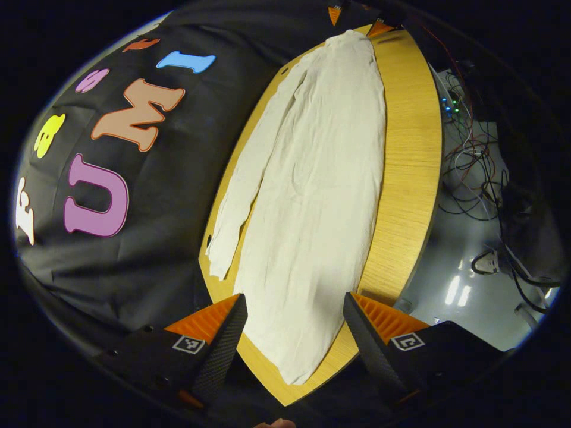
Estimate the distance from the camera to the black cloth wall @ (x=151, y=196). (in inches) about 22.4 inches
Estimate the distance from the camera to the spot at (x=303, y=180). (in inches) about 9.4 inches
Estimate the distance from the camera to the narrow strip @ (x=245, y=179). (in inches) about 17.4 inches
